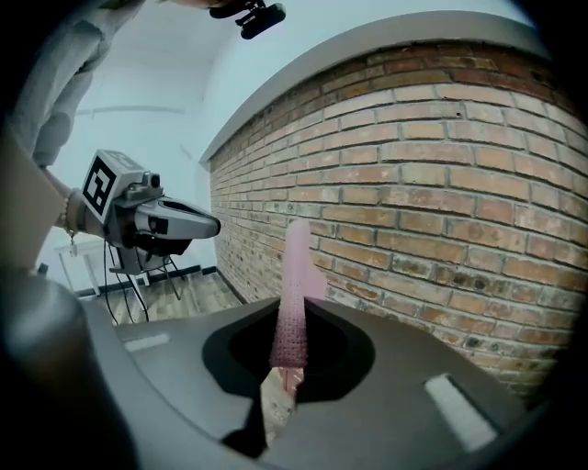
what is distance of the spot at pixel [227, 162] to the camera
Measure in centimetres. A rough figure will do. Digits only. 106
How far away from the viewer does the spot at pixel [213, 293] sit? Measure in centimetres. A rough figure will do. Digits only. 130
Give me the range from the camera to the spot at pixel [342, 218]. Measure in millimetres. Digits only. 425
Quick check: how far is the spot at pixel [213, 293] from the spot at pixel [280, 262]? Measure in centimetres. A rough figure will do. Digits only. 113
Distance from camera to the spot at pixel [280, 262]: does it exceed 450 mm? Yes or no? yes
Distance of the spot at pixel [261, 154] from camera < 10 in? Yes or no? no
